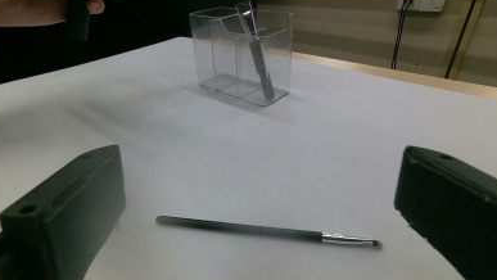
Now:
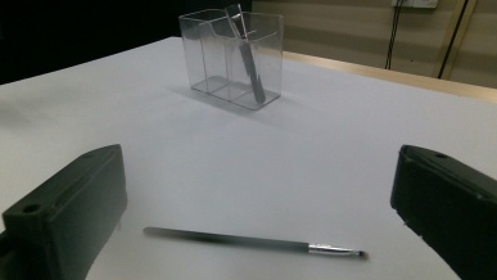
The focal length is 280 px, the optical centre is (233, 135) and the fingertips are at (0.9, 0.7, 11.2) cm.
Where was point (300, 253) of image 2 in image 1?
[313, 242]
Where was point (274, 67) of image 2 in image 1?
[283, 64]
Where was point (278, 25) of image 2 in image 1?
[287, 22]
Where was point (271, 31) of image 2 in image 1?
[281, 28]
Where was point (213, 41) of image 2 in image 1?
[223, 38]
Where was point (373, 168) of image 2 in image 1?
[381, 163]
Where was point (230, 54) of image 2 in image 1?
[239, 52]
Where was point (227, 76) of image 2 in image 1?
[236, 74]
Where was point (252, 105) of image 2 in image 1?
[261, 102]
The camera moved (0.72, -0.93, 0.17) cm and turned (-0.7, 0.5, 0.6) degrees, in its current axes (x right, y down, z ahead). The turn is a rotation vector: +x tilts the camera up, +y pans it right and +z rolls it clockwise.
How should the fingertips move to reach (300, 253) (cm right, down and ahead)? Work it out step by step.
Same point in image 1: (313, 242)
Lens distortion: small
Corrected for the turn = (313, 242) rotated by (0.7, -0.5, -0.6) degrees = (311, 237)
Disparity in y = 237 - 253 = -16 px
Pixels from centre = 237 - 135 = 102 px
Depth = (focal length * move down - pixels from centre * move ahead) / disparity = (280 * (-0.93) - 102 * 0.17) / (-16) = (-260.4 - 17.34) / (-16) = -277.74 / (-16) = 17.4 cm
Right of the camera = (x - centre x) * depth / focal length = (300 - 233) * 17.4 / 280 = 4.2 cm
Down from the camera = (y - centre y) * depth / focal length = (253 - 135) * 17.4 / 280 = 7.3 cm
From the fingertips = (right, down, depth) - fingertips = (4.2, 7.3, 17.4) - (0.9, 0.7, 11.2) = (3.3, 6.6, 6.2) cm
Between the fingers? no
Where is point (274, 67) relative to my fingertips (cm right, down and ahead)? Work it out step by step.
Same point in image 1: (283, 64)
Lens distortion: small
Corrected for the turn = (283, 64) rotated by (0.7, -0.5, -0.6) degrees = (280, 60)
Disparity in y = 60 - 67 = -7 px, too small to triangulate
Depth by eye: about 33.6 cm
Right of the camera = (x - centre x) * depth / focal length = (274 - 233) * 33.6 / 280 = 4.9 cm
Down from the camera = (y - centre y) * depth / focal length = (67 - 135) * 33.6 / 280 = -8.2 cm
From the fingertips = (right, down, depth) - fingertips = (4.9, -8.2, 33.6) - (0.9, 0.7, 11.2) = (4.0, -8.9, 22.4) cm
Between the fingers? no
